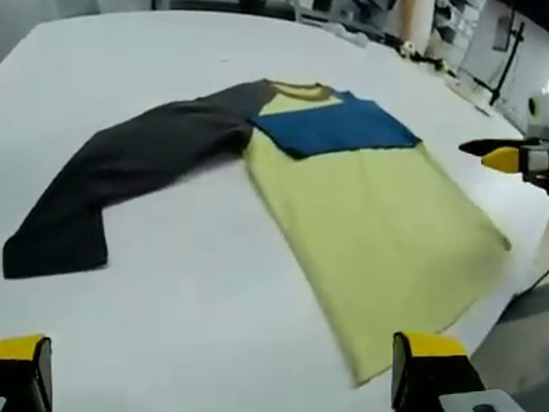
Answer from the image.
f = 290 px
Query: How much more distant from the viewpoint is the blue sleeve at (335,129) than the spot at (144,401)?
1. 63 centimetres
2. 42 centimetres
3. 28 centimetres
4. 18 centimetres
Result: 3
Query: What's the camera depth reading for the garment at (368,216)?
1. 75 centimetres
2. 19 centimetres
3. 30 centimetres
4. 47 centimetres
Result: 3
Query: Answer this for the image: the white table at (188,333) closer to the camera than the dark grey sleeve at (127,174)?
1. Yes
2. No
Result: 1
